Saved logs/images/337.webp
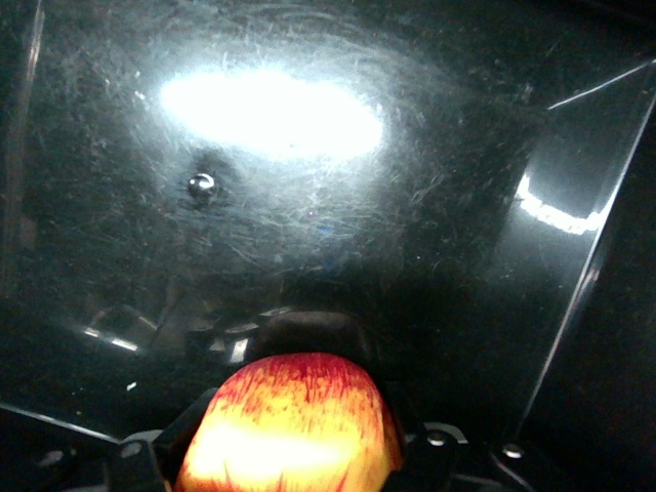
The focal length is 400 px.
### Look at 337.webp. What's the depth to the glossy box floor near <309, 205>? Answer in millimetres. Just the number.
152

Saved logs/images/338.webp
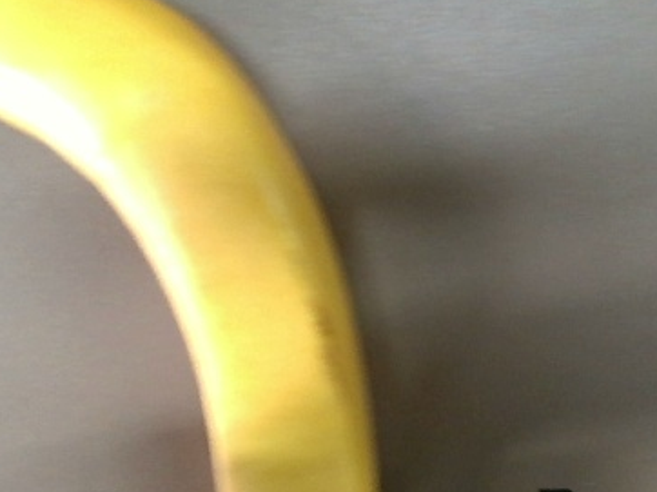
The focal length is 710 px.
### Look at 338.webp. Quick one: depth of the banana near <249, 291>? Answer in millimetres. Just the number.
145

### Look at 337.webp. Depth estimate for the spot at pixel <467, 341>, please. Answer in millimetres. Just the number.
157

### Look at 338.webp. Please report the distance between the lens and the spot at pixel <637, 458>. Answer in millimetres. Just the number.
175

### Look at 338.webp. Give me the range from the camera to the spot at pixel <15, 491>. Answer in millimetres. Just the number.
201

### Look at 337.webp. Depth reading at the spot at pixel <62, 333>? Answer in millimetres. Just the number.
157

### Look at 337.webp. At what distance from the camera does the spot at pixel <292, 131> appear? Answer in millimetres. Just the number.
149

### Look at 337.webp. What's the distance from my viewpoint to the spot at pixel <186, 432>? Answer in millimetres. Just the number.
120

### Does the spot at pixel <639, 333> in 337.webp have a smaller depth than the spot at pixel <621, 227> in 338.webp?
yep

